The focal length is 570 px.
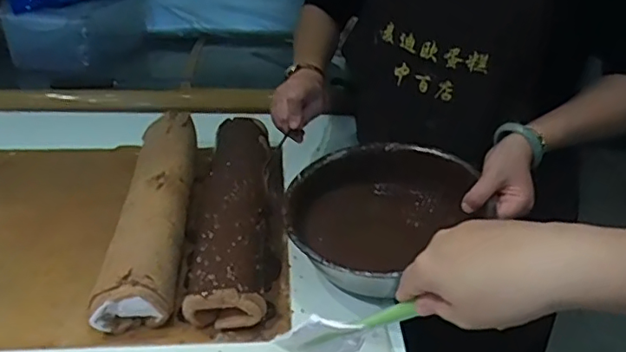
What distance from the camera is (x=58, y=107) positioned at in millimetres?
1026

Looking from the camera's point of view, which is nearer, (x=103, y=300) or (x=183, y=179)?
(x=103, y=300)

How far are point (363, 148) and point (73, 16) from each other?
2.179 ft

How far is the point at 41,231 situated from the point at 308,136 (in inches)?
17.47

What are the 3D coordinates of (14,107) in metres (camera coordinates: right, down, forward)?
(-0.532, -0.123, 1.012)

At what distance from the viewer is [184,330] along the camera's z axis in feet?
2.005

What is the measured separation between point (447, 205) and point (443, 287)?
15.70 inches

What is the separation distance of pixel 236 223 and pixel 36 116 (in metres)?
0.526

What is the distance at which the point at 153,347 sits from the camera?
59.5cm

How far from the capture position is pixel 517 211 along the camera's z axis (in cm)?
66.2

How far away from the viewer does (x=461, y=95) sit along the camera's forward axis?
0.739 meters

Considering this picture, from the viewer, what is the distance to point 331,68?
111.0cm

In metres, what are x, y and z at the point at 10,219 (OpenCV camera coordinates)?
(-0.397, 0.058, 0.747)

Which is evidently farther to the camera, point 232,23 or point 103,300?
point 232,23

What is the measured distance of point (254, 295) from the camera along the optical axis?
59.7 cm

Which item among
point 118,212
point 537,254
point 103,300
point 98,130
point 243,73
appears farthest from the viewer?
point 243,73

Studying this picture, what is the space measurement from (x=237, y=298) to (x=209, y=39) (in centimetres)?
88.9

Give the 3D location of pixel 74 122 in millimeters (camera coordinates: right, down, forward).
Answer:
(-410, -92, 979)

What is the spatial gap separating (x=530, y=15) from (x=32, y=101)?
843mm

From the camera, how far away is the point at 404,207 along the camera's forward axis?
783 millimetres

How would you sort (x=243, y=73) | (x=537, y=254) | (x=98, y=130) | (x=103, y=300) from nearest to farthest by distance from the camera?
(x=537, y=254)
(x=103, y=300)
(x=98, y=130)
(x=243, y=73)

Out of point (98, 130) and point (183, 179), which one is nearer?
point (183, 179)

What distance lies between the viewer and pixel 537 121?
0.696 metres
